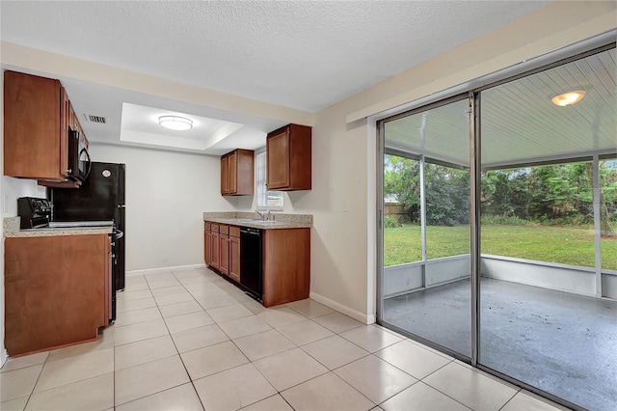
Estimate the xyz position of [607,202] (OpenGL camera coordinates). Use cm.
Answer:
(171, 2, -162)

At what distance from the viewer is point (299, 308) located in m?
3.37

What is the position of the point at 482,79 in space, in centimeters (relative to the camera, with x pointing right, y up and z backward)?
(126, 91, -205)

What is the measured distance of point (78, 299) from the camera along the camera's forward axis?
96.6 inches

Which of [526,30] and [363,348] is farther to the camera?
[363,348]

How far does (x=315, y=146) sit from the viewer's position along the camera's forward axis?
373 centimetres

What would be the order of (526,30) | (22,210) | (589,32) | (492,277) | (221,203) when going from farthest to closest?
(221,203) > (22,210) > (492,277) > (526,30) > (589,32)

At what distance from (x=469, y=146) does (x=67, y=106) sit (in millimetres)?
3595

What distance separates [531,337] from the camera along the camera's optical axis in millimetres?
2072

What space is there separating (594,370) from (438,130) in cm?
202

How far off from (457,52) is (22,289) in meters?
3.90

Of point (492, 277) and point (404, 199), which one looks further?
point (404, 199)

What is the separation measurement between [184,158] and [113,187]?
1.63m

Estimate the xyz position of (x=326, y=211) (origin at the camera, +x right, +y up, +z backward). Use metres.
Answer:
(0.22, -0.08, -3.53)

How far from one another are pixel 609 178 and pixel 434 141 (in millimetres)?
1225

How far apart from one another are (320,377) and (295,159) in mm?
2489

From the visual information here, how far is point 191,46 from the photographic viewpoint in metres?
2.23

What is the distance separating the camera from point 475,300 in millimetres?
2168

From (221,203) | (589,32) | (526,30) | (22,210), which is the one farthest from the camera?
(221,203)

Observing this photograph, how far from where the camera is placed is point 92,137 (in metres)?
4.25

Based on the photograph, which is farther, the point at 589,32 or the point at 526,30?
the point at 526,30

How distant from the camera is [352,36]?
2.08 m

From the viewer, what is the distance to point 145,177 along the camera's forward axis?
5027 millimetres
